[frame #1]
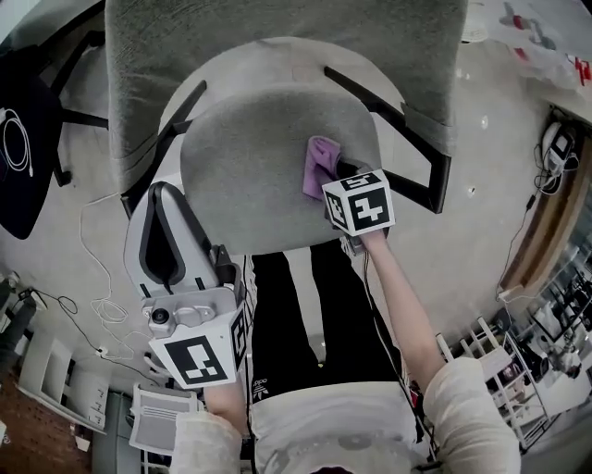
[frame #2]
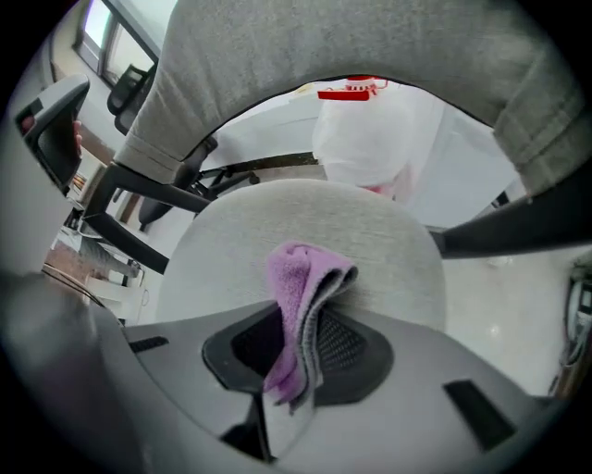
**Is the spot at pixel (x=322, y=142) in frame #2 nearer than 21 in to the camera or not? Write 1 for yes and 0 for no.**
1

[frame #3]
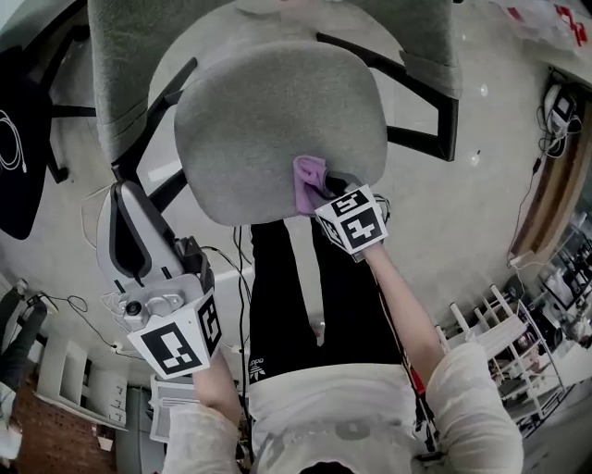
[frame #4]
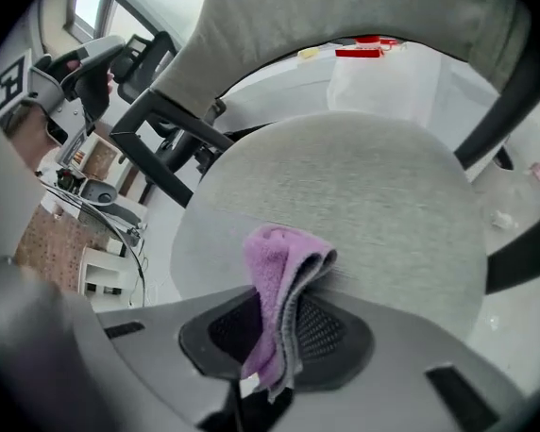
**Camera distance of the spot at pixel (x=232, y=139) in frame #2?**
30.5 in

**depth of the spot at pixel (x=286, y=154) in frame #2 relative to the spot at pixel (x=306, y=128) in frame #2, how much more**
8.0 in

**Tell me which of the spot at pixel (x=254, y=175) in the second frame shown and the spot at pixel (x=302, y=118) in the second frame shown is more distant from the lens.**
the spot at pixel (x=254, y=175) in the second frame shown

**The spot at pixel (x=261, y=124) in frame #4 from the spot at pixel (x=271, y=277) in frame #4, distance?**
42.0 in

